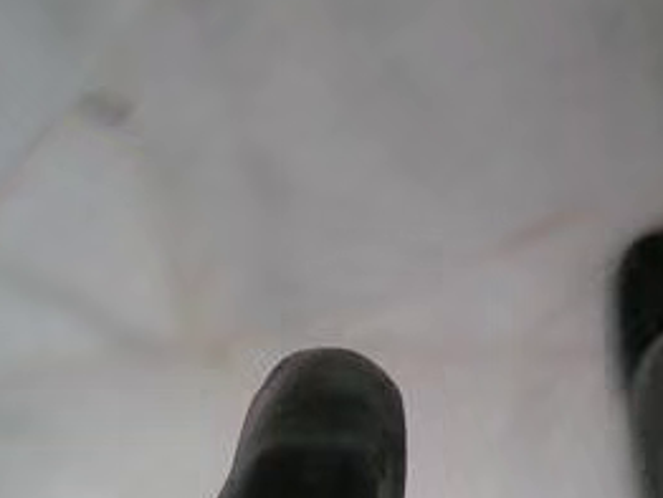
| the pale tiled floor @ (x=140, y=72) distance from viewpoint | 67.3 centimetres |
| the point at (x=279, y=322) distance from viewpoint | 66.3 centimetres |
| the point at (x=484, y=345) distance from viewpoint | 63.4 centimetres |
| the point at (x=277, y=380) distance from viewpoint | 9.9 centimetres |
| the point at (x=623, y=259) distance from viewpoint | 61.1 centimetres |
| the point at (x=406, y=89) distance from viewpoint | 63.4 centimetres |
